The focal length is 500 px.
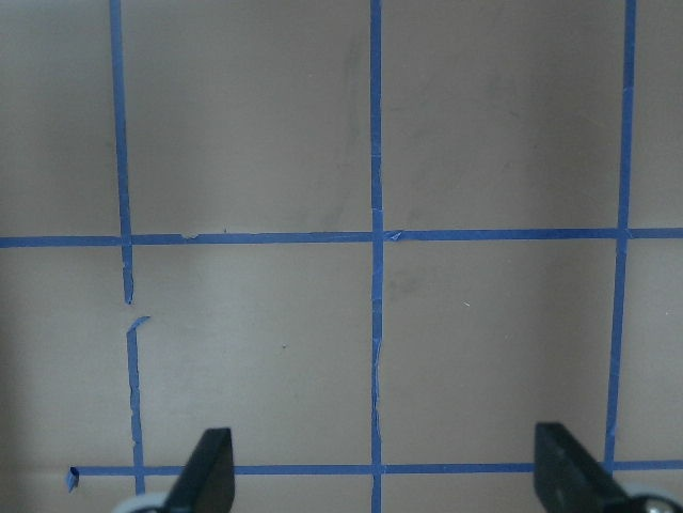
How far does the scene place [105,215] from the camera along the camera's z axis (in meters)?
0.477

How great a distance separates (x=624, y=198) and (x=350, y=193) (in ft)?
0.861

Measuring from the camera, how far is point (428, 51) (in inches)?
18.09

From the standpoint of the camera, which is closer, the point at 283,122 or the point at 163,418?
the point at 283,122

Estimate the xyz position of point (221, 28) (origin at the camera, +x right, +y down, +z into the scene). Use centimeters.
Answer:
(-11.3, -21.3, 45.8)

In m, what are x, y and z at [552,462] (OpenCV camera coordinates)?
(0.057, 0.055, 0.134)

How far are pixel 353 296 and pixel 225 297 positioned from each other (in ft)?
0.411

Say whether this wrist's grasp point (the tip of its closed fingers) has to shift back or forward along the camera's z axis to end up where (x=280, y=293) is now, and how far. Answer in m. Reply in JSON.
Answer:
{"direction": "forward", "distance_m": 0.324}

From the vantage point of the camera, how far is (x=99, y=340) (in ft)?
1.608

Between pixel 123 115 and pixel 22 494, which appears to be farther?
pixel 22 494

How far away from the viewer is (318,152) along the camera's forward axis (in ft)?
1.542

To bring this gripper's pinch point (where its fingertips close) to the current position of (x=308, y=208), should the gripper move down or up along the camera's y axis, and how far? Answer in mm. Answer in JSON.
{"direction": "up", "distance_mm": 105}

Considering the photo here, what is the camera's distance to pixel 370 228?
0.477 m

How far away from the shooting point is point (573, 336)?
1.599ft

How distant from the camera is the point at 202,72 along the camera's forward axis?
46.3 cm

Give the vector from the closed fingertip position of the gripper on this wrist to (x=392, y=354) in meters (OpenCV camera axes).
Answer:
(0.037, 0.037, 0.330)

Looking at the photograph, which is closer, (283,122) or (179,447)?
(283,122)

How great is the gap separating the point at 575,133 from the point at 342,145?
22.1 centimetres

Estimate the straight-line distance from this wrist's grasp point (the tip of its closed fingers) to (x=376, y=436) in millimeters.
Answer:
361

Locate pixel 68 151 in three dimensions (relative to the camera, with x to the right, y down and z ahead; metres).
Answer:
(-0.261, -0.102, 0.471)

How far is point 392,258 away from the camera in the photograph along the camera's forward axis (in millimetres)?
480

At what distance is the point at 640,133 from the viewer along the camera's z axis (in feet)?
1.528

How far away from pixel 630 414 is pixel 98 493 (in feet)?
1.792

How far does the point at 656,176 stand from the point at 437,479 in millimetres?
366

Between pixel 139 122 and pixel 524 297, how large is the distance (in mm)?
406
